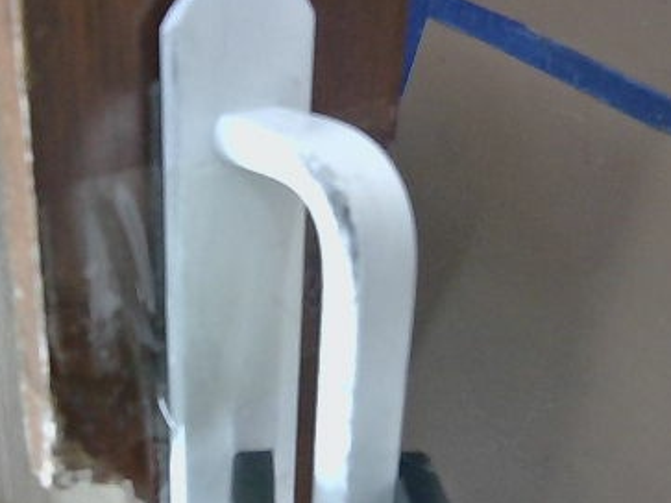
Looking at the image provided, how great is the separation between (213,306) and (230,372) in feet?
0.04

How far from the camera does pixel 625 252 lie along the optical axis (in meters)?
0.27

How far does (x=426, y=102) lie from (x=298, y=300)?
175 millimetres

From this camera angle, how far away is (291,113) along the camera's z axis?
0.13 meters

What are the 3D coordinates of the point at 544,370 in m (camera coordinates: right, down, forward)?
(0.070, 0.040, 0.297)

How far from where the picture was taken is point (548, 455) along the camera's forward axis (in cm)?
30.2

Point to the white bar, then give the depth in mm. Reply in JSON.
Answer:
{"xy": [353, 402], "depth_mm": 124}

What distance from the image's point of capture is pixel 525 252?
0.29m

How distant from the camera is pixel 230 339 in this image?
14.1 centimetres

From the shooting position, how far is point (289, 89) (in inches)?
5.27

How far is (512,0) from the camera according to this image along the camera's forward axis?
27.6 cm

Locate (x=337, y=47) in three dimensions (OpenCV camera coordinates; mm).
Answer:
(0, -34, 148)

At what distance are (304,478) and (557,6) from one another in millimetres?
171

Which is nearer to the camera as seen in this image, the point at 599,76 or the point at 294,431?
the point at 294,431

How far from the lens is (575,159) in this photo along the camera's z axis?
27.2 cm

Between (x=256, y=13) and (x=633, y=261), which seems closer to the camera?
(x=256, y=13)

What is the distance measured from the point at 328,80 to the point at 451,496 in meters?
0.23

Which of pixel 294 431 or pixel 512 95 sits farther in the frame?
pixel 512 95
